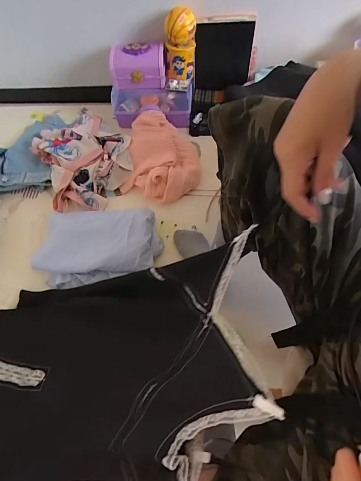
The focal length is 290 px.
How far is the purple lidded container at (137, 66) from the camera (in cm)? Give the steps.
Endpoints: (109, 66), (165, 66)
Physical span ≈ 17.6 cm
Apparent span = 165 - 109 = 56 px
Distance from the camera = focal length · physical span / apparent span = 290 · 17.6 / 56 = 91.1 cm
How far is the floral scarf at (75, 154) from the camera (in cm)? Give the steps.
Endpoints: (82, 109), (82, 209)
Physical span ≈ 32.7 cm
Apparent span = 209 - 109 = 100 px
Distance from the camera = focal length · physical span / apparent span = 290 · 32.7 / 100 = 94.8 cm
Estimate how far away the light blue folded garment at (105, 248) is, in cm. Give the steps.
Endpoints: (33, 255), (163, 247)
Physical span ≈ 33.6 cm
Apparent span = √((163 - 33)² + (255 - 247)²) = 130 px
Distance from the camera = focal length · physical span / apparent span = 290 · 33.6 / 130 = 75.0 cm
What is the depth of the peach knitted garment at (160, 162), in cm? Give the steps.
Endpoints: (160, 110), (160, 203)
Physical span ≈ 28.8 cm
Apparent span = 203 - 110 = 93 px
Distance from the camera = focal length · physical span / apparent span = 290 · 28.8 / 93 = 89.8 cm
